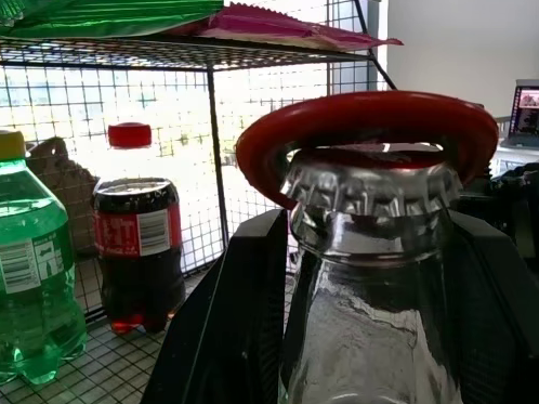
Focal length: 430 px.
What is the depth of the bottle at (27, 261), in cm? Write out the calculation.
Real size ≈ 15.3 cm
Opposite edges: (24, 142), (31, 381)
Apparent size = √((31 - 24)² + (381 - 142)²) = 239 px
Distance = focal length × real size / apparent size = 430 × 15.3 / 239 = 27.5 cm
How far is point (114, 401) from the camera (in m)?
0.261
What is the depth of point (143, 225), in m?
0.297
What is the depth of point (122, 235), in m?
0.295
